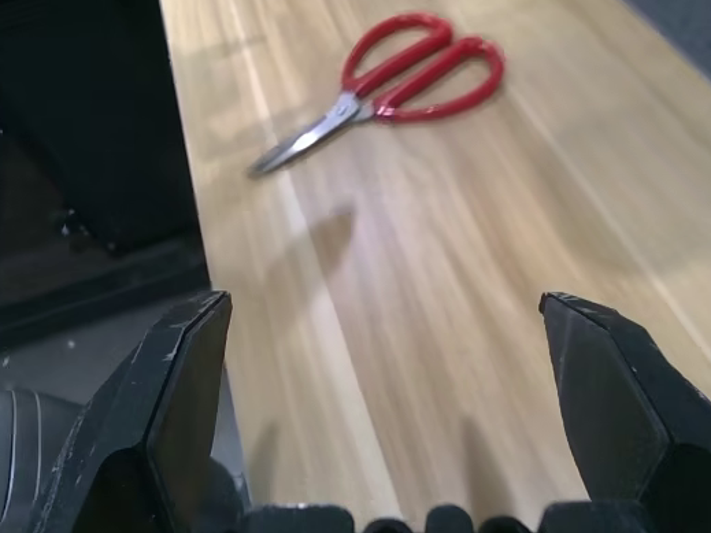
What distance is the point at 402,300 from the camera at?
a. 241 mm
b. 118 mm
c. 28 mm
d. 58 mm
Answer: a.
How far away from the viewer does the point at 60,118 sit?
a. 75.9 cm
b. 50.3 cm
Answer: a.
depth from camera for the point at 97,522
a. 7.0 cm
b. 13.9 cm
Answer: a.
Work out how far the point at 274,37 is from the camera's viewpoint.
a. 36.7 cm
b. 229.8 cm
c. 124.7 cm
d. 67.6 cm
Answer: a.
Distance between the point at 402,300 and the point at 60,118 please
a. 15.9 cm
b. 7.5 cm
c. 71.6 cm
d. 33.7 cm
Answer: c.
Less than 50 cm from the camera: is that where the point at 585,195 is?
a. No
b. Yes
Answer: b.
